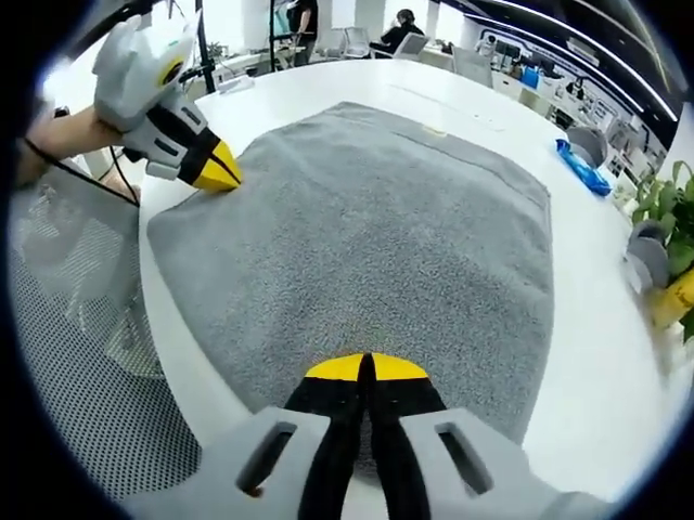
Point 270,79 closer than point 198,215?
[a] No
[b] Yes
a

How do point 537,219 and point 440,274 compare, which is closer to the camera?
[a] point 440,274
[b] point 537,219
a

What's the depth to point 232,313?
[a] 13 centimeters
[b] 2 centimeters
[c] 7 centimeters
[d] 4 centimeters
a

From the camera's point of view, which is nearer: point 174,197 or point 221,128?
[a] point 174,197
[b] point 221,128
a

